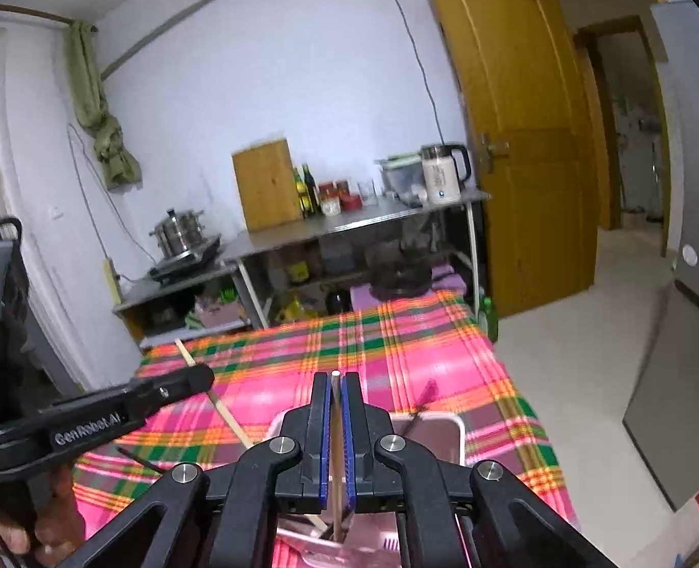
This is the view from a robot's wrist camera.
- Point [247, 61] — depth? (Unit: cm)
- Depth: 128.4 cm.
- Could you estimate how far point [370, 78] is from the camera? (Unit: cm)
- I'd say 137.1 cm.
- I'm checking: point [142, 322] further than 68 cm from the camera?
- yes
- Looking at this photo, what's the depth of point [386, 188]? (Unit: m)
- 1.577 m or so.
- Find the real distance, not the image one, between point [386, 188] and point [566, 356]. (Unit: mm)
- It comes to 1229 mm.
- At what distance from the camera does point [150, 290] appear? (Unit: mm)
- The depth is 1284 mm.
